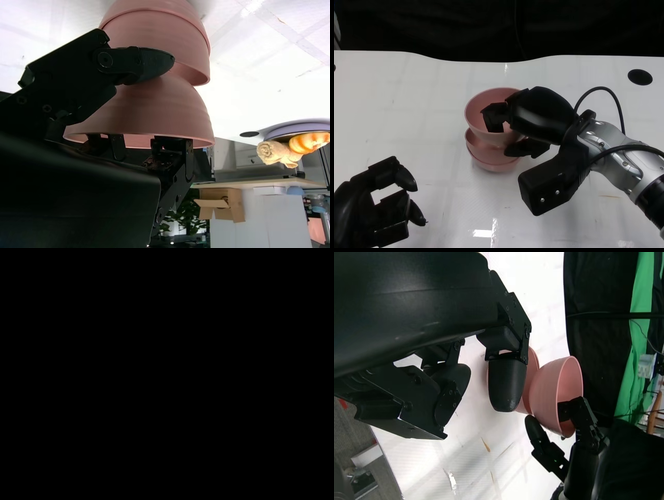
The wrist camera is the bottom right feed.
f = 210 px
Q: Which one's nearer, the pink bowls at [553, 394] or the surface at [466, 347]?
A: the pink bowls at [553, 394]
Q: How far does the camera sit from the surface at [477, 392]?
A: 37.2cm
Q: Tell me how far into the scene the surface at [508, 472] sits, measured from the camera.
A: 48.7cm
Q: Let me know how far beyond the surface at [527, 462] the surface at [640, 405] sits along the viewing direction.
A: 63.0cm
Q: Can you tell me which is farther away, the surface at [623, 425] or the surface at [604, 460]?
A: the surface at [623, 425]
